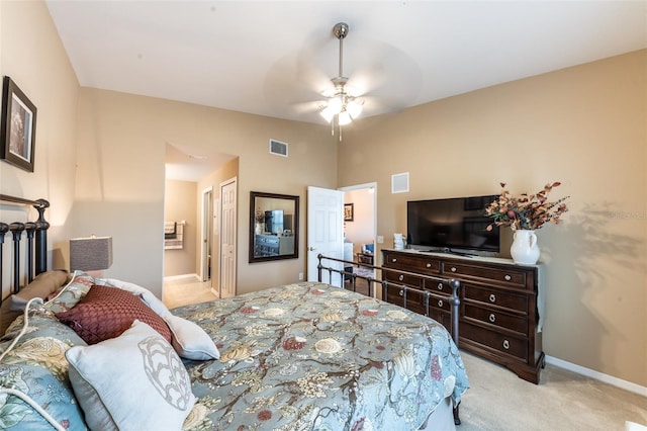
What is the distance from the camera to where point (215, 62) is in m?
2.71

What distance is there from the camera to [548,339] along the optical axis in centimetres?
276

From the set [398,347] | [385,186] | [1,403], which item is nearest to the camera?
[1,403]

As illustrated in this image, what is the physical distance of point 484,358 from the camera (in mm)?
2773

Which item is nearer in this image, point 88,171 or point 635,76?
point 635,76

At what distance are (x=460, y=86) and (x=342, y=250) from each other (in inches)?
125

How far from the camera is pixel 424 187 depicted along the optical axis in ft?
12.5

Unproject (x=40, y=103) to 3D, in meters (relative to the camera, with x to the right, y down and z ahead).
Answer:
(-2.03, -0.80, 1.89)

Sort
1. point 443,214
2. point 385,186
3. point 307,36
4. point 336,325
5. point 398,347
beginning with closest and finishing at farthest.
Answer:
point 398,347 → point 336,325 → point 307,36 → point 443,214 → point 385,186

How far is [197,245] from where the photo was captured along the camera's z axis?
6.58 metres

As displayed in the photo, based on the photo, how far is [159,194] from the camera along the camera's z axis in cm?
347

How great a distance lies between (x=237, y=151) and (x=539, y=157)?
3.87 meters

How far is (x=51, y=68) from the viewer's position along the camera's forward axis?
2.08 metres

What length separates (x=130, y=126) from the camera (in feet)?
10.8

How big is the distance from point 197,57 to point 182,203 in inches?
185

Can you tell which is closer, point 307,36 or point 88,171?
point 307,36

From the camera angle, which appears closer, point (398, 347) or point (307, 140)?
point (398, 347)

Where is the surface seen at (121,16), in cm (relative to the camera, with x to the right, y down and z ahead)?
(-161, -158, 209)

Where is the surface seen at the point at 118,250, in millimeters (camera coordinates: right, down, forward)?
(-2508, 427, 3217)

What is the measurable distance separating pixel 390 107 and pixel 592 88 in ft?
7.03

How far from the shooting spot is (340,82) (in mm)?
2400

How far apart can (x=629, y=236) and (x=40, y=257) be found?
4737mm

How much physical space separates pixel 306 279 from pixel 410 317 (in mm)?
2997
